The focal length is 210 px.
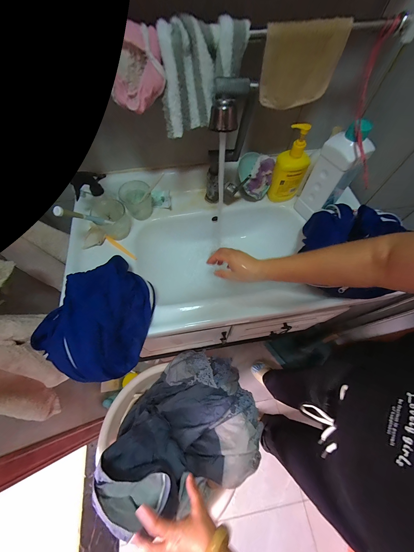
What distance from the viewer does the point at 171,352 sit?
81.4 centimetres

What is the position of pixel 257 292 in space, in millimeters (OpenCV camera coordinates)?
(126, 40, 513)

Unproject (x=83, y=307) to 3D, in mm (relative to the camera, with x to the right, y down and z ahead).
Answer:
(-216, 55, 360)

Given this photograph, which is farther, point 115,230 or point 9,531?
point 9,531

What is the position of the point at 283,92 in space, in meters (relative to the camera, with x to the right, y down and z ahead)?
(0.162, -0.388, 0.435)

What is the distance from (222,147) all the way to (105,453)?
0.70 meters

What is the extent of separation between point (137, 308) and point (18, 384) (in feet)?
1.05

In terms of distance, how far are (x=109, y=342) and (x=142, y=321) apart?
0.07 metres

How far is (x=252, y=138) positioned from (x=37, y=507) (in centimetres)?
203.5

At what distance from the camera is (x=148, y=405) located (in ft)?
1.95

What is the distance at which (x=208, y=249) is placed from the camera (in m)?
0.69

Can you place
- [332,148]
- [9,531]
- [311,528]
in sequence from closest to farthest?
1. [332,148]
2. [311,528]
3. [9,531]

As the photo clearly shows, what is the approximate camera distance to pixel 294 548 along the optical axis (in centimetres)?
83.4

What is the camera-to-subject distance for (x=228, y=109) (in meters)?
0.34

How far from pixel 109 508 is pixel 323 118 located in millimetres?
1011

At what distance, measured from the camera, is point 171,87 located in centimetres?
34.4

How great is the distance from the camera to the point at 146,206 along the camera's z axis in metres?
0.59

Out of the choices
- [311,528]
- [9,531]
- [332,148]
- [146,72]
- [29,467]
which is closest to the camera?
[146,72]

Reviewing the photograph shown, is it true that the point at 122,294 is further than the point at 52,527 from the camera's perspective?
No

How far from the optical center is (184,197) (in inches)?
24.95

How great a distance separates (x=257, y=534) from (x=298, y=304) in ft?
3.53

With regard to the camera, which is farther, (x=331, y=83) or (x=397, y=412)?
(x=331, y=83)

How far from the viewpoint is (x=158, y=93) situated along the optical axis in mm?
347
